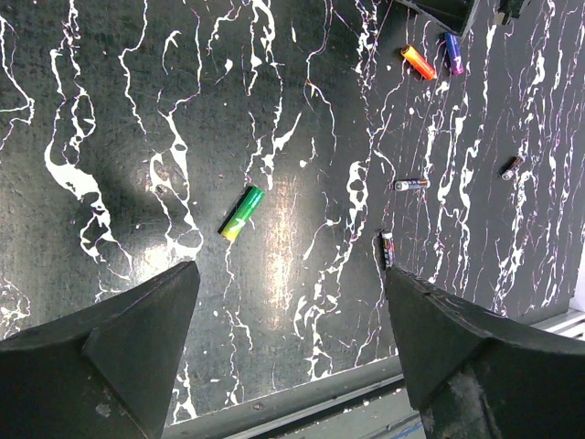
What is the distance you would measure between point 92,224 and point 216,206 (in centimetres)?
7.8

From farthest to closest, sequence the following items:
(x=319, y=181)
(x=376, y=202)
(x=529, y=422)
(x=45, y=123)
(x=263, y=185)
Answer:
(x=376, y=202), (x=319, y=181), (x=263, y=185), (x=45, y=123), (x=529, y=422)

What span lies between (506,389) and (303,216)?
0.234m

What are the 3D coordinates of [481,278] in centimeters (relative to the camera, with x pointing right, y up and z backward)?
(24.5, -7.3, -46.3)

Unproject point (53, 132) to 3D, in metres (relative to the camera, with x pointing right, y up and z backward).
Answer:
(-0.132, 0.050, -0.193)

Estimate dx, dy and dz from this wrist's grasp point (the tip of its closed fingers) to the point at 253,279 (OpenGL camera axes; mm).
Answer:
(-29, -25, -128)

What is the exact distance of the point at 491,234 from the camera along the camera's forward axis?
1.508 ft

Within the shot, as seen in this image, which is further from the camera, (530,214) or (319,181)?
(530,214)

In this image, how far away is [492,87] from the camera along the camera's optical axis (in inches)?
16.21

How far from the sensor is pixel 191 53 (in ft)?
0.743

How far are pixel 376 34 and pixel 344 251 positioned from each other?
19.1cm

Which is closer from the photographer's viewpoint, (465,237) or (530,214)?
(465,237)

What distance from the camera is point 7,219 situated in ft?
0.618

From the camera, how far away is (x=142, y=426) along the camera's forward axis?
9.7 cm

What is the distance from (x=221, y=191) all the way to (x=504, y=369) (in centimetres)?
21.3

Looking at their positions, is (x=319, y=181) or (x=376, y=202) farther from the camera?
(x=376, y=202)

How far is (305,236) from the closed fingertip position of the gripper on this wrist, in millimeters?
149

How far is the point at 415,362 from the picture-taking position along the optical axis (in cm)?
11.1

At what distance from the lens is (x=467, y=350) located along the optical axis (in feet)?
0.256

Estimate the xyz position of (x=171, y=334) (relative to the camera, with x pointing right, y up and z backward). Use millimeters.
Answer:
(-41, -37, -118)

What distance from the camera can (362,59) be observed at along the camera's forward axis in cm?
30.2

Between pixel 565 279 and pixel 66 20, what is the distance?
768 millimetres

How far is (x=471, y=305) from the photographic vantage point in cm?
9.7

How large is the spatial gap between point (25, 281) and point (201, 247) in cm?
10.2

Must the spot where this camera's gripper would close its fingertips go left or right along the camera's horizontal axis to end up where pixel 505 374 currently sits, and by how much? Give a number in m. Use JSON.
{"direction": "right", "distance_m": 0.041}

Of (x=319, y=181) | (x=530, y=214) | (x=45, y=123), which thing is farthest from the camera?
(x=530, y=214)

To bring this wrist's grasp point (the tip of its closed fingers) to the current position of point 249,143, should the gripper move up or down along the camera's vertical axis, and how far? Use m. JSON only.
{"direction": "up", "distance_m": 0.077}
